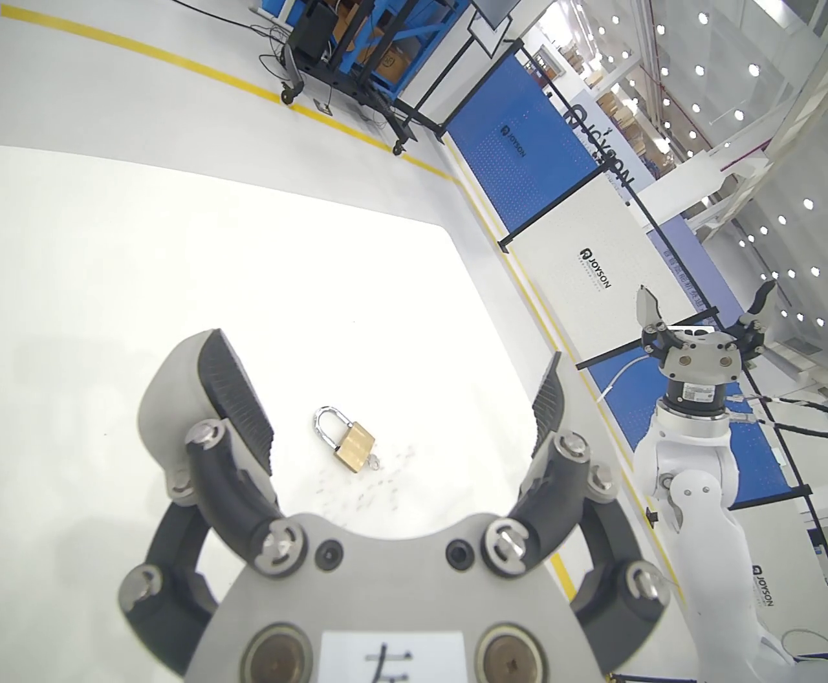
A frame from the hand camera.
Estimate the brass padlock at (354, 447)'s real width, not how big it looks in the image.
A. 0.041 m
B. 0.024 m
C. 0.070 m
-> A
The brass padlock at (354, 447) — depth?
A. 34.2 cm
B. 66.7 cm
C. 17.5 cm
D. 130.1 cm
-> A
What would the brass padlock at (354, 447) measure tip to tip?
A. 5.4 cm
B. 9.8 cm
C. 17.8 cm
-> B
